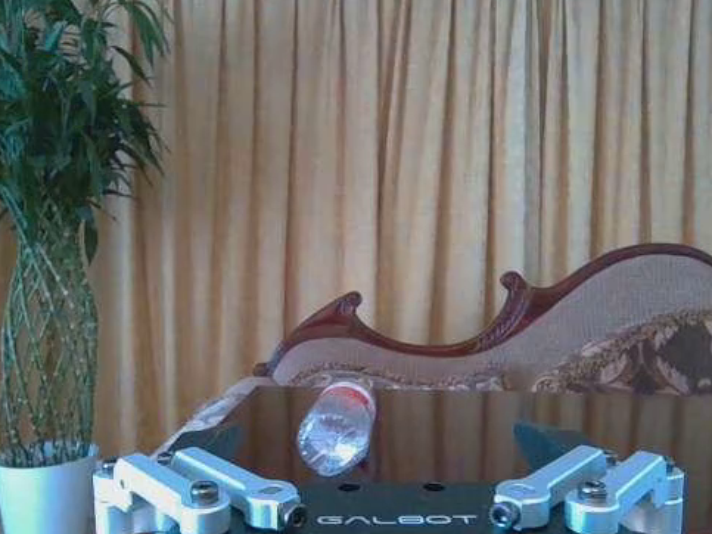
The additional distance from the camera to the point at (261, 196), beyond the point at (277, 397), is 176 centimetres.
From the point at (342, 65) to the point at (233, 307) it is 117 centimetres.
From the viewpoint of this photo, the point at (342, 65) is 258 centimetres away.
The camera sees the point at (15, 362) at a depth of 187 centimetres.
